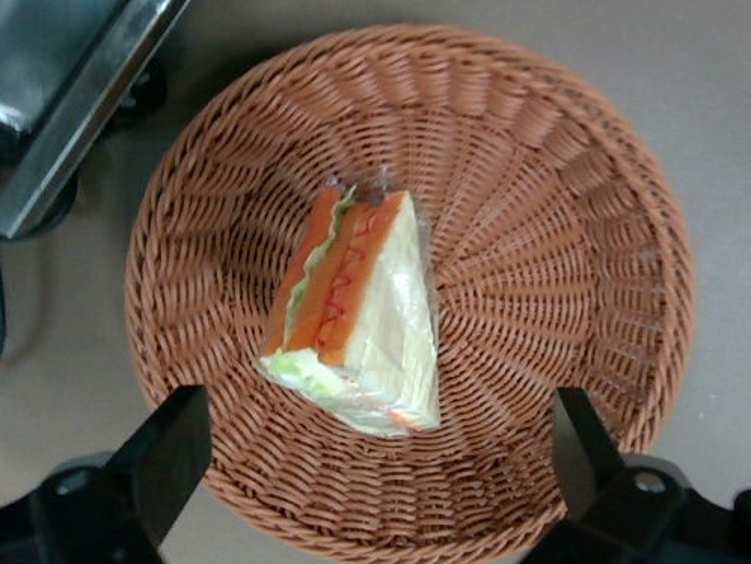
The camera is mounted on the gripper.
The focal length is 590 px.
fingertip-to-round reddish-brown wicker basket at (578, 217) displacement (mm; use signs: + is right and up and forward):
(98, 19, 176)
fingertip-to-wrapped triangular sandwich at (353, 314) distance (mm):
74
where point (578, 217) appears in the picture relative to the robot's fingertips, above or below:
above
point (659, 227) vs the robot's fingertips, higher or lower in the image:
higher
